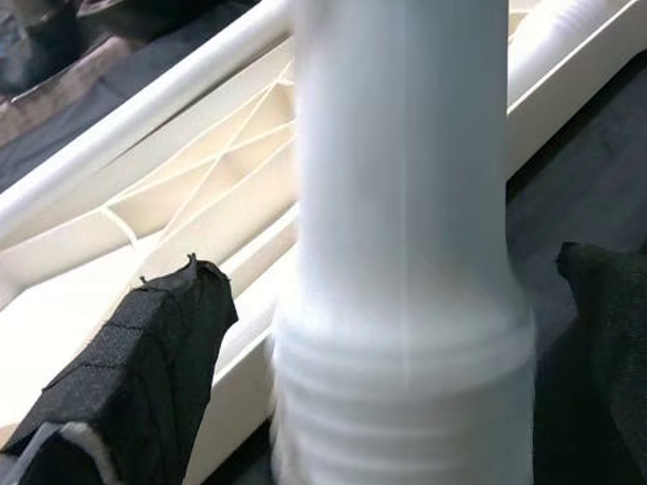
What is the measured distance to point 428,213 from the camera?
0.077 meters

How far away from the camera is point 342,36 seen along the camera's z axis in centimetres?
8.1

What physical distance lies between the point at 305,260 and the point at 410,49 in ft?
0.128

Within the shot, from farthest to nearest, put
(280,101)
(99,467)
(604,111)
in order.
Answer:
(280,101), (604,111), (99,467)

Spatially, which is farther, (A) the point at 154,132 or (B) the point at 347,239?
(A) the point at 154,132

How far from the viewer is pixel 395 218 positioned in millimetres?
76

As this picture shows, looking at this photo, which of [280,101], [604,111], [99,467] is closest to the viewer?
[99,467]

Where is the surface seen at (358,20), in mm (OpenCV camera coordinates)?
(5, -33, 79)

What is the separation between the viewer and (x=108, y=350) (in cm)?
7.1

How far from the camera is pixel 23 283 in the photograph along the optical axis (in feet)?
1.235

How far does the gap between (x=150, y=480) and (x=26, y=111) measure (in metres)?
1.124

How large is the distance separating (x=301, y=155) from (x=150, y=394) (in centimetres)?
4.3

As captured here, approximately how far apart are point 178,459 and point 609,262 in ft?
0.243

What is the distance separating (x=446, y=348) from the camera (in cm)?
7.8

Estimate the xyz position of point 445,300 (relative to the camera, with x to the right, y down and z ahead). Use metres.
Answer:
(0.018, 0.008, 0.076)

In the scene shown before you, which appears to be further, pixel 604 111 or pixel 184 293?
pixel 604 111

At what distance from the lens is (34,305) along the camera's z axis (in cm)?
35.2

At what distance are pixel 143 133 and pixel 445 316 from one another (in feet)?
1.241

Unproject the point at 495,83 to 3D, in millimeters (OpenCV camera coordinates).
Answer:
(25, -23, 75)

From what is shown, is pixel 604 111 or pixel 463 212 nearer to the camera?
pixel 463 212

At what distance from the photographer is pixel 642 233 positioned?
0.633 feet

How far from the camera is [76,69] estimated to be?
1.039 metres

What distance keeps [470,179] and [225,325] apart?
53 millimetres
